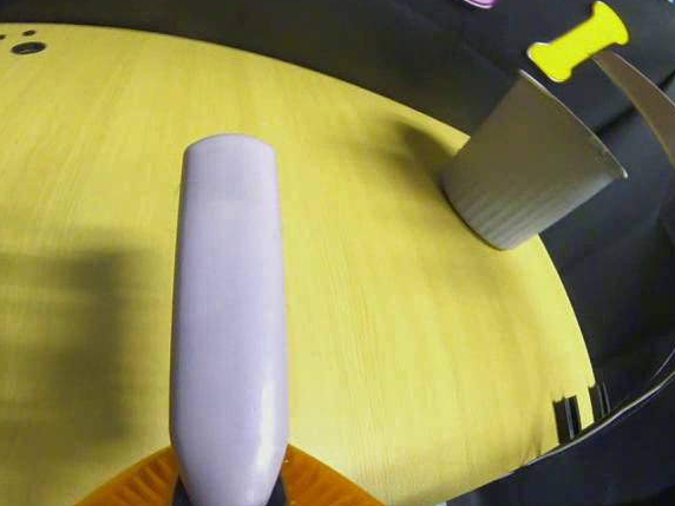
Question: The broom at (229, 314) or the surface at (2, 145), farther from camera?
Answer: the surface at (2, 145)

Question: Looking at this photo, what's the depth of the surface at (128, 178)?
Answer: roughly 30.4 cm

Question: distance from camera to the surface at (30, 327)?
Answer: roughly 18.3 cm

